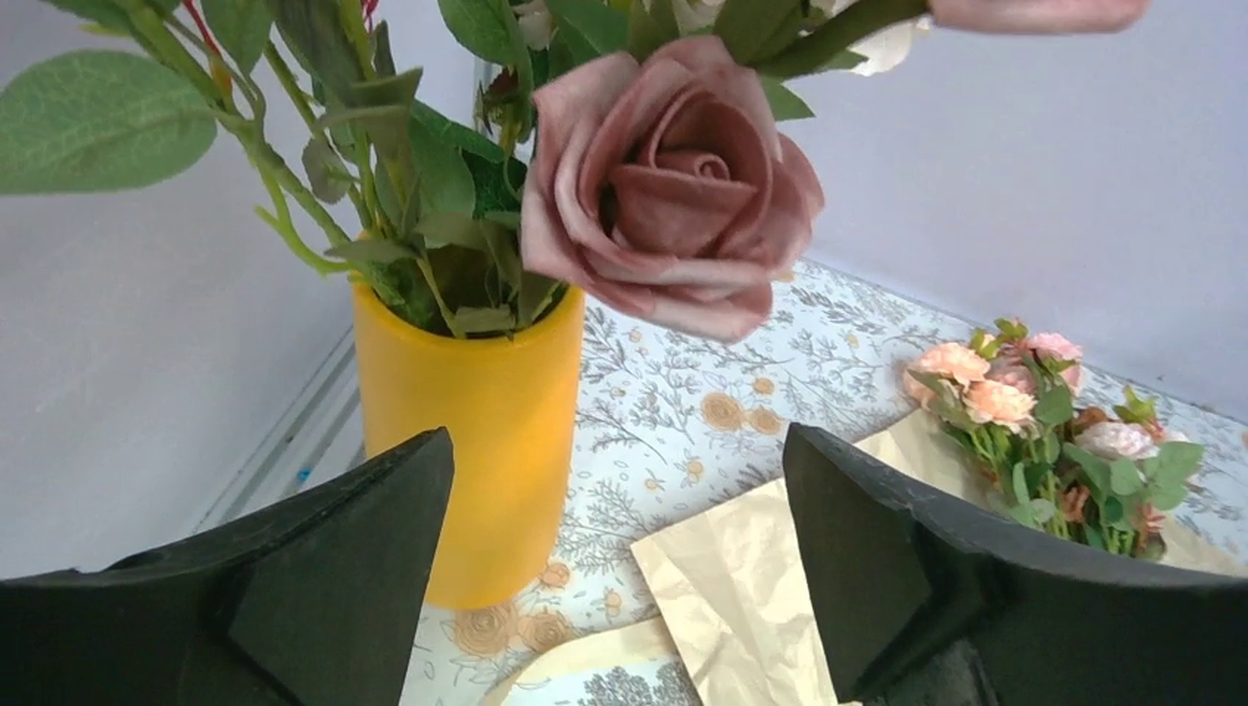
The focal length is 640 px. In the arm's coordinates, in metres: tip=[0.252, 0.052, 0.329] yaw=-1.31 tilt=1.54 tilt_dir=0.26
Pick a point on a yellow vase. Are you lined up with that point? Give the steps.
Yellow vase: at (487, 389)
Going straight down, the gripper lands at: (617, 439)
Error right in the picture ≈ -0.034 m
Error up in the picture ≈ 0.061 m
Picture right, in the arm's axes = (cos(yaw), sin(yaw)) = (cos(-1.31), sin(-1.31)) = (0.258, -0.966)
Picture up, in the arm's axes = (-sin(yaw), cos(yaw)) = (0.966, 0.258)
Move = error right × picture right + error up × picture up = -0.034 × (0.258, -0.966) + 0.061 × (0.966, 0.258) = (0.050, 0.049) m
Goal = tip + move = (0.252, 0.052) + (0.050, 0.049) = (0.302, 0.101) m
Distance to move = √(0.050² + 0.049²) = 0.070 m
Lined up (within 0.02 m)? 0.070 ≥ 0.02, so no
